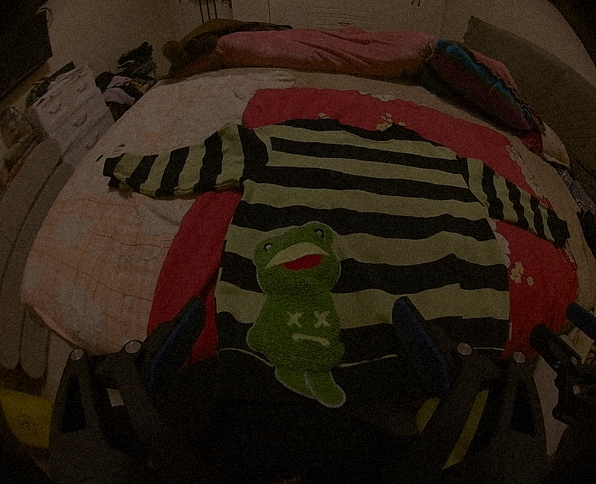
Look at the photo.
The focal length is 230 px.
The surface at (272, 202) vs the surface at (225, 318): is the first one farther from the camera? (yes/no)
Yes

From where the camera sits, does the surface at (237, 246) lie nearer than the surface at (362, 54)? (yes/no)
Yes

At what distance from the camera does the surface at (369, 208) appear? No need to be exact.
325 mm

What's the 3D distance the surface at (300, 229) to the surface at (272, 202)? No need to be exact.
68 mm

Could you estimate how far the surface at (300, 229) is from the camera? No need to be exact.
282 mm

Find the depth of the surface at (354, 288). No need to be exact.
262 mm

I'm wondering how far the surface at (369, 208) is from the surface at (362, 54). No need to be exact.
747 mm

